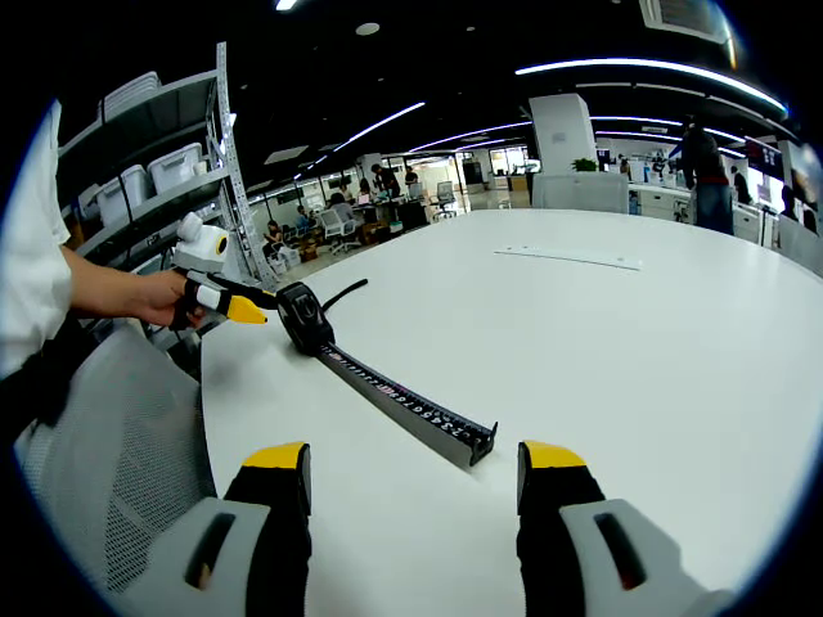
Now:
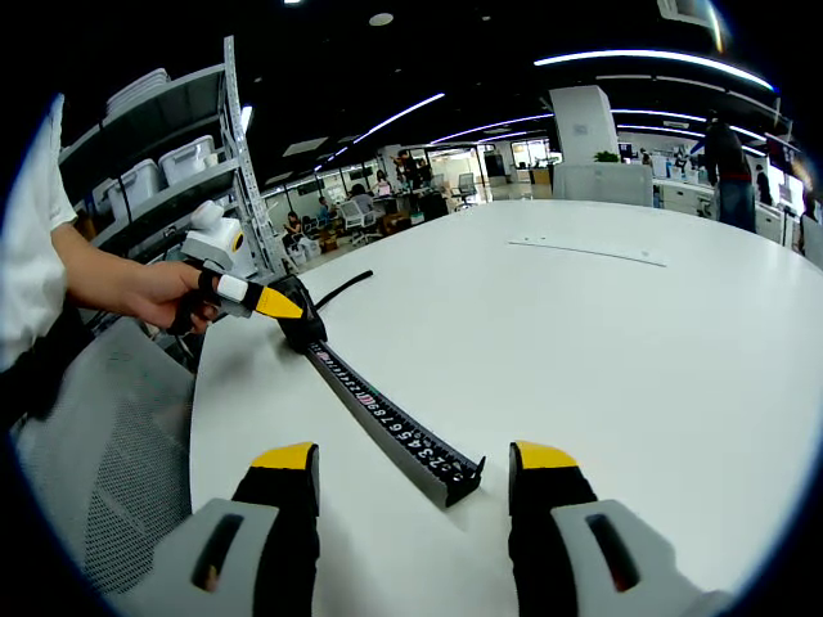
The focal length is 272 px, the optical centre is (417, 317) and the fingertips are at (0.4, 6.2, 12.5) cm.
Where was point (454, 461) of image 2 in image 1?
[471, 429]
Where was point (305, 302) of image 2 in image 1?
[316, 308]
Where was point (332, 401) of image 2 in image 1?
[350, 395]
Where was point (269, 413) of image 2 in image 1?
[288, 409]
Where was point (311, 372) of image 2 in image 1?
[325, 371]
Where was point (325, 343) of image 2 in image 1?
[335, 345]
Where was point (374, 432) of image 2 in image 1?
[397, 416]
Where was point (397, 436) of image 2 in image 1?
[420, 416]
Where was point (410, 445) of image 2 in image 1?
[433, 421]
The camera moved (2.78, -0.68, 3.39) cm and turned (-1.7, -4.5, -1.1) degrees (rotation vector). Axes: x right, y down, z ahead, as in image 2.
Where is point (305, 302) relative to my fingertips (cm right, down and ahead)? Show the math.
Same point in image 1: (316, 308)
Lens distortion: small
Corrected for the turn = (316, 308) rotated by (1.7, 4.5, 1.1) degrees = (340, 299)
Parallax in x = 340 − 305 = 35 px
Pixels from centre = 340 − 417 = -77 px
Depth = (focal length × move right − pixels from centre × move ahead) ÷ parallax = (272 × 2.78 − (-77) × 3.39) ÷ 35 = (756.16 − (-261.03)) ÷ 35 = 1017.19 ÷ 35 = 29.1 cm
Right of the camera ≈ -12.7 cm
Down from the camera ≈ -1.7 cm
Offset = (right, down, depth) − fingertips = (-12.7, -1.7, 29.1) − (0.4, 6.2, 12.5) = (-13.1, -7.9, 16.6) cm
Is that point where the fingertips would close? no
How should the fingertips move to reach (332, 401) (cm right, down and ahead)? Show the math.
Same point in image 1: (350, 395)
Lens distortion: too large to triangulate
Depth ≈ 21.5 cm
Right of the camera ≈ -7.2 cm
Down from the camera ≈ 7.1 cm
Offset = (right, down, depth) − fingertips = (-7.2, 7.1, 21.5) − (0.4, 6.2, 12.5) = (-7.6, 0.9, 9.0) cm
Is that point where the fingertips would close? no
